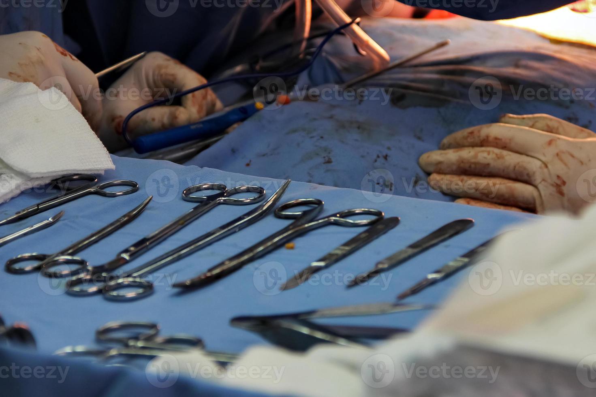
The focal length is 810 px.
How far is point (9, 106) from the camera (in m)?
0.69
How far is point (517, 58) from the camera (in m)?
0.96
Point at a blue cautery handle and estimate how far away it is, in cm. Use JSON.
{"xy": [195, 129], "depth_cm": 87.9}
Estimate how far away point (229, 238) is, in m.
0.59
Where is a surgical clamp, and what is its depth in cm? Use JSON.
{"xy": [172, 257], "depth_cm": 57.3}
